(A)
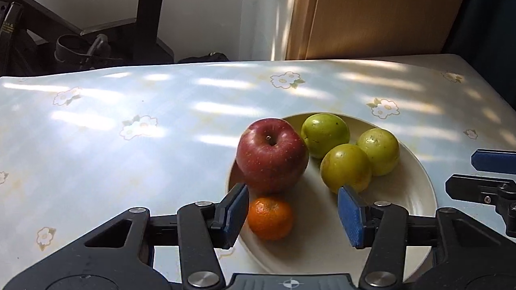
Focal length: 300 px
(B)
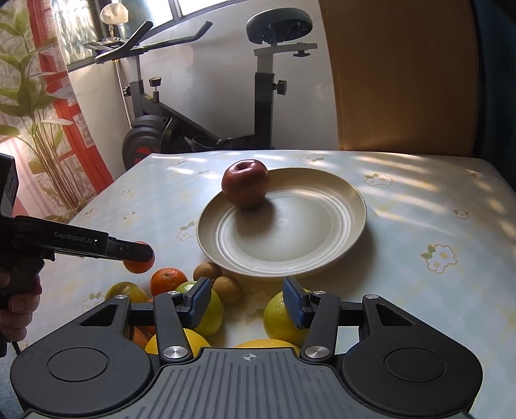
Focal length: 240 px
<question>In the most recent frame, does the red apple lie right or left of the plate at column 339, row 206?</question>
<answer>left</answer>
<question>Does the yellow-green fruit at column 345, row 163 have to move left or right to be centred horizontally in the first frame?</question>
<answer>left</answer>
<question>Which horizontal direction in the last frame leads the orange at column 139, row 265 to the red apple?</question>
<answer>right</answer>
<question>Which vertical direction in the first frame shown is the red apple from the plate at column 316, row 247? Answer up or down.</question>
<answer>up</answer>
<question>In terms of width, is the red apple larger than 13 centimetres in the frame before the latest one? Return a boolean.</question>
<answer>false</answer>
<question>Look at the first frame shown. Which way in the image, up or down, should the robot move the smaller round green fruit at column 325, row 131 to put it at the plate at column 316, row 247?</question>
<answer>down</answer>
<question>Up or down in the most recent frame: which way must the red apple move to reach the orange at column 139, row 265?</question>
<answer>down</answer>
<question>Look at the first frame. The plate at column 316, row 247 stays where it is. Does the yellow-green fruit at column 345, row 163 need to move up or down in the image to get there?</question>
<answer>down</answer>
